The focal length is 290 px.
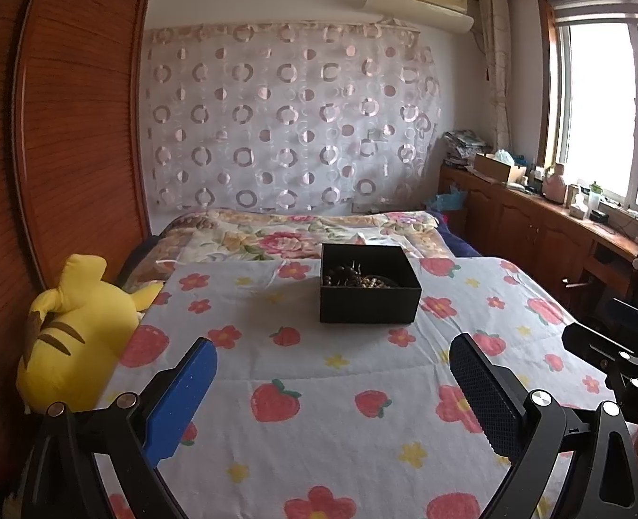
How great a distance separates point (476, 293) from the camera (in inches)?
17.05

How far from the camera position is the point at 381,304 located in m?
0.357

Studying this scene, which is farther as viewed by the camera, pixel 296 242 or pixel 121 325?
pixel 296 242

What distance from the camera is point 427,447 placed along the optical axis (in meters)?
0.210

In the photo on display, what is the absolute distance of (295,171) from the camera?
6.919 feet

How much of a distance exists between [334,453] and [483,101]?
266.8 cm

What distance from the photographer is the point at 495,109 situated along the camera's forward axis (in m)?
1.721

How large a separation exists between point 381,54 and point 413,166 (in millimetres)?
952

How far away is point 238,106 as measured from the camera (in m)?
1.828

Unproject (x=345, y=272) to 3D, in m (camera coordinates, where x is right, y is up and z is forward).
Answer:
(0.039, -0.020, 0.433)

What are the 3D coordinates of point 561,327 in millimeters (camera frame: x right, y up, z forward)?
(387, -111, 336)

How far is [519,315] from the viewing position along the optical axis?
0.376 metres

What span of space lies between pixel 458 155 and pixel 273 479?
238.1cm

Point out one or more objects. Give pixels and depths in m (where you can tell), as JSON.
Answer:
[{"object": "wooden wardrobe", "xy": [75, 124]}, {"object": "yellow plush toy", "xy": [75, 327]}, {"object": "black open box", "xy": [368, 302], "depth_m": 0.356}, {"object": "strawberry-print cloth", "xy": [310, 375], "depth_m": 0.295}, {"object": "floral quilt", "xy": [296, 233], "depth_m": 1.356}]

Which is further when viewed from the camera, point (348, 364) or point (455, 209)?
point (455, 209)

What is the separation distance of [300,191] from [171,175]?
1032 millimetres

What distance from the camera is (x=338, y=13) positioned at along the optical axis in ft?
5.174

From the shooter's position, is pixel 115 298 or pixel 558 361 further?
pixel 115 298
